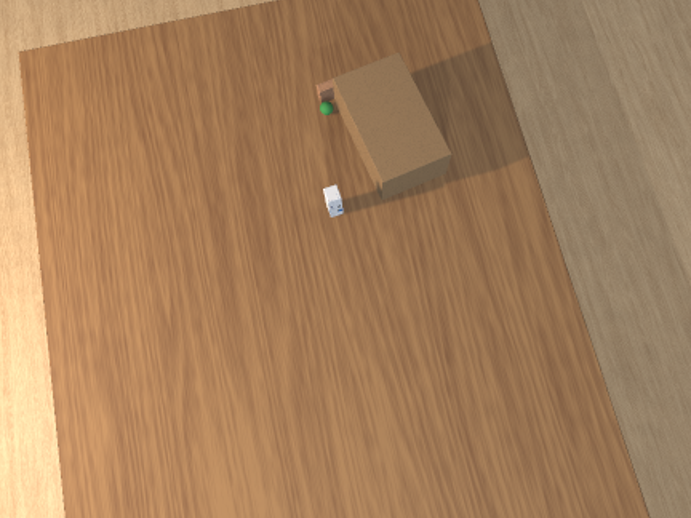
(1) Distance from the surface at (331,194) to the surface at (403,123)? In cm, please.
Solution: ~17.3 centimeters
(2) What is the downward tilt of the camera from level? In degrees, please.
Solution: ~76 degrees
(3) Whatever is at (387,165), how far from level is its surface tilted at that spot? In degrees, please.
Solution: ~0 degrees
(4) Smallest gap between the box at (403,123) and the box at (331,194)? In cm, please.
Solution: ~7.0 centimeters
